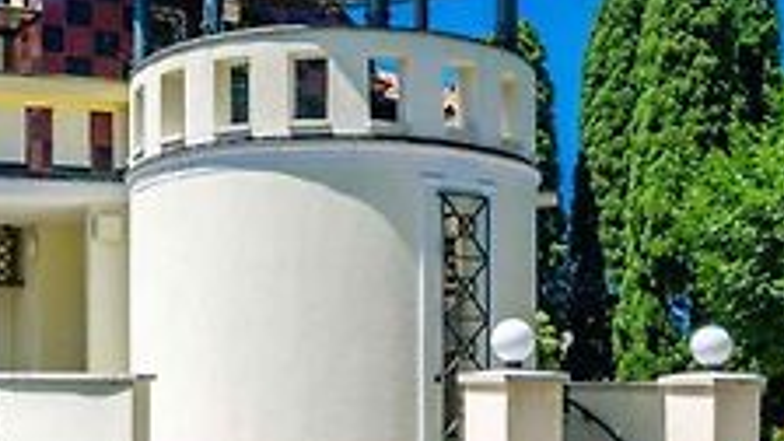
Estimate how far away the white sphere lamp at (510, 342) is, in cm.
824.2
